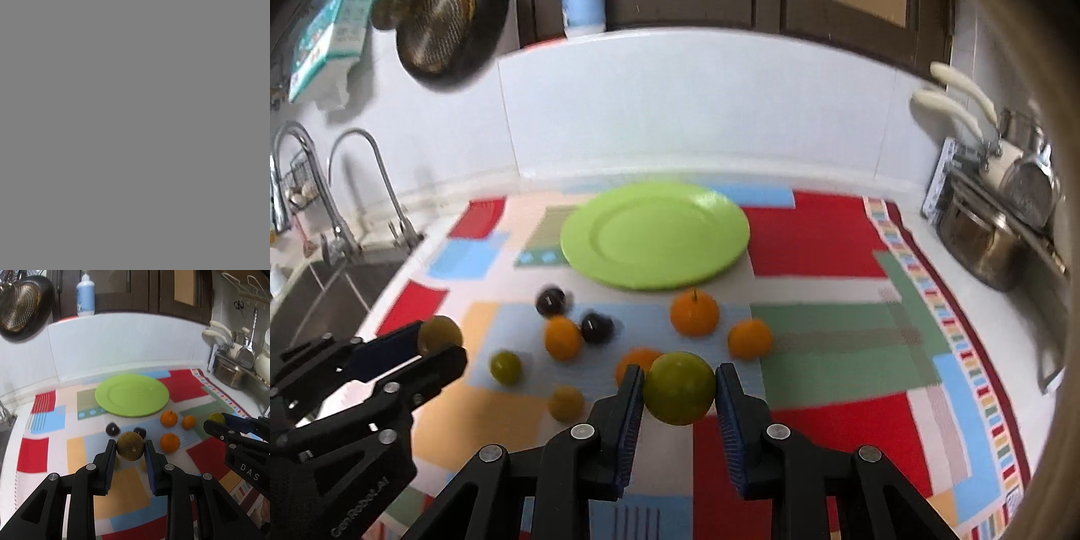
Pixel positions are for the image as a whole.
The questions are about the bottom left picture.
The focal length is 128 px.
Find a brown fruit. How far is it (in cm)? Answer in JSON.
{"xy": [130, 446], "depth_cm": 11.1}
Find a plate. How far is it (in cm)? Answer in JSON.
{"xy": [131, 395], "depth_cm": 38.4}
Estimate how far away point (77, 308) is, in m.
0.278
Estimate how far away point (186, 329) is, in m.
0.414
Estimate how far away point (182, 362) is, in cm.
51.3
